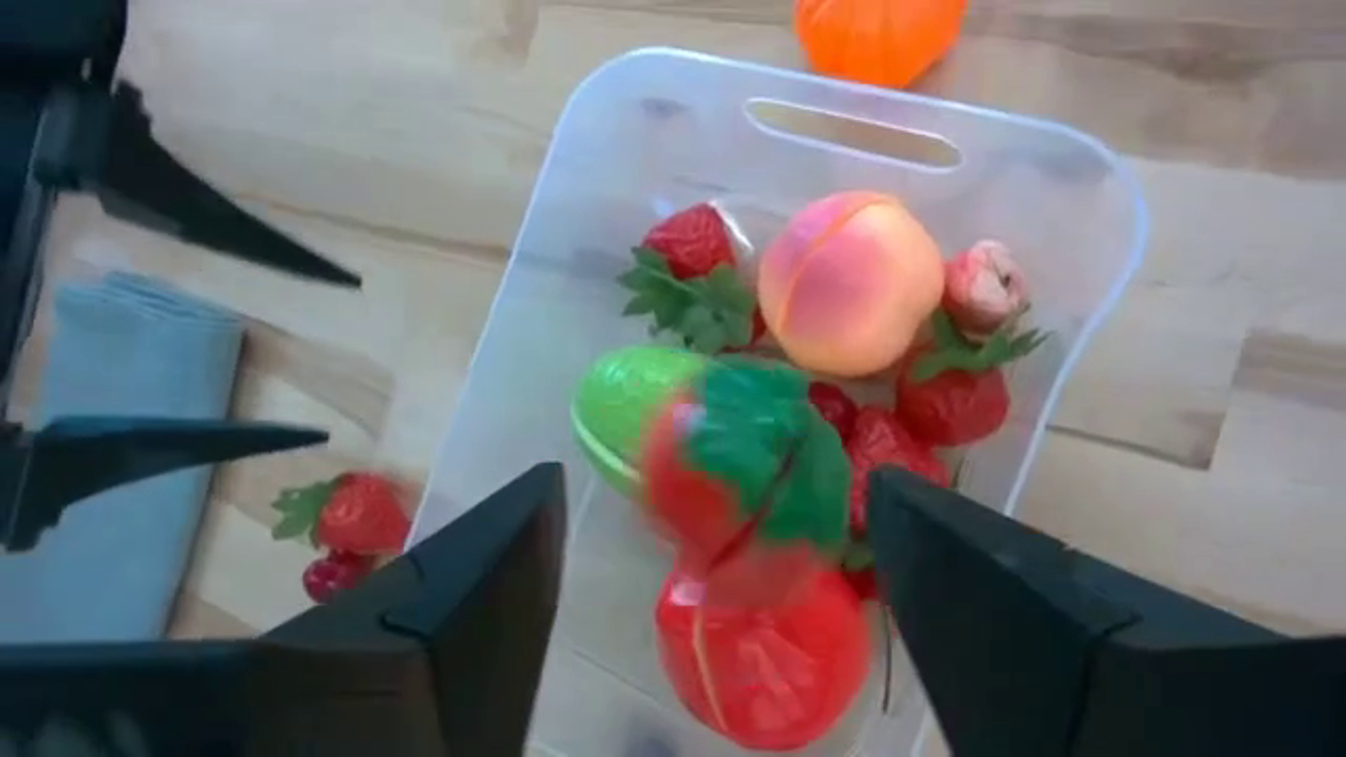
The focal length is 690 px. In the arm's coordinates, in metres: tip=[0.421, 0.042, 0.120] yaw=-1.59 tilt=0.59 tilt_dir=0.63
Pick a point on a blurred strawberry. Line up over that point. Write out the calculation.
Blurred strawberry: at (737, 467)
Where the gripper would land: (810, 476)
Error right in the picture ≈ -0.016 m
Error up in the picture ≈ 0.003 m
Picture right, in the arm's axes = (cos(yaw), sin(yaw)) = (cos(-1.59), sin(-1.59)) = (-0.019, -1.000)
Picture up, in the arm's axes = (-sin(yaw), cos(yaw)) = (1.000, -0.019)
Move = error right · picture right + error up · picture up = -0.016 · (-0.019, -1.000) + 0.003 · (1.000, -0.019) = (0.003, 0.016) m
New position = tip + move = (0.421, 0.042) + (0.003, 0.016) = (0.424, 0.058) m
Distance to move = √(0.003² + 0.016²) = 0.016 m
Lined up before moving (within 0.02 m)? 0.016 < 0.02, so yes
